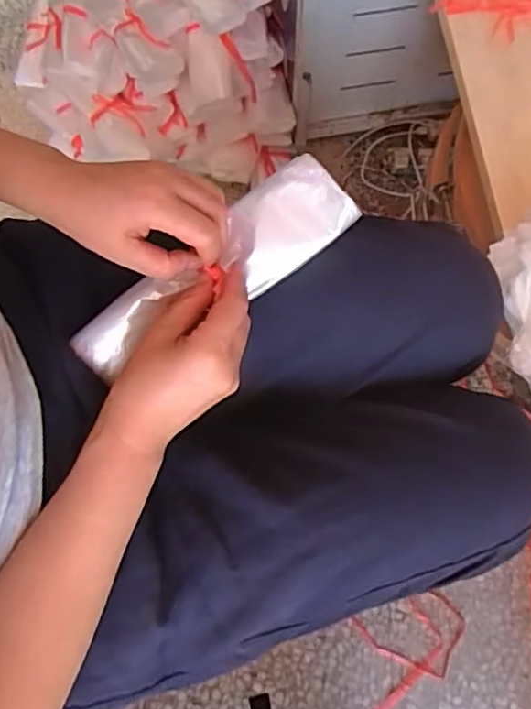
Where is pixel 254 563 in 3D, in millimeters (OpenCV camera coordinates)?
(-7, 142, 431)

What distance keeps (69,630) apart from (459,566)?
263 millimetres

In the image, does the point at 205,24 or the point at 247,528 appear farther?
the point at 205,24

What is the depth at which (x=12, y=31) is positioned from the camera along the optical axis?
104.9 centimetres

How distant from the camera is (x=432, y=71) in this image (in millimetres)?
888

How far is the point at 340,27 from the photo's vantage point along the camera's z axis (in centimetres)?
76.0

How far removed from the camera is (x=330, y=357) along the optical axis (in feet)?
1.548

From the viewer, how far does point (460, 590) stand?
884mm

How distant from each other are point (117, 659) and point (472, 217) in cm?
52.4

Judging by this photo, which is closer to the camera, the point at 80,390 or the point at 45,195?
the point at 45,195

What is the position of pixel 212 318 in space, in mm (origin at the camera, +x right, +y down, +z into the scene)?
(-34, -24, 390)

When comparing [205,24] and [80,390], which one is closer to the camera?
[80,390]

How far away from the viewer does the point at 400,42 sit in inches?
31.68

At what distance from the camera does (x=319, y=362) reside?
47.6 centimetres

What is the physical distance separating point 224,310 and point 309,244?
0.093 meters

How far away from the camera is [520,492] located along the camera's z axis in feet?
1.405

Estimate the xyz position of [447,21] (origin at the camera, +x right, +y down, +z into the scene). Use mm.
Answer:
(198, -362, 619)

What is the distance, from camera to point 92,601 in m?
0.398

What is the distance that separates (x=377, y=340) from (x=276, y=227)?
11.7 cm

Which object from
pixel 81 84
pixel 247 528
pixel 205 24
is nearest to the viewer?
pixel 247 528

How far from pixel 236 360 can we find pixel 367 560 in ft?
0.552

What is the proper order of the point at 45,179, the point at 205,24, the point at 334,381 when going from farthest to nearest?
the point at 205,24
the point at 334,381
the point at 45,179

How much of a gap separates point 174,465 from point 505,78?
510 mm
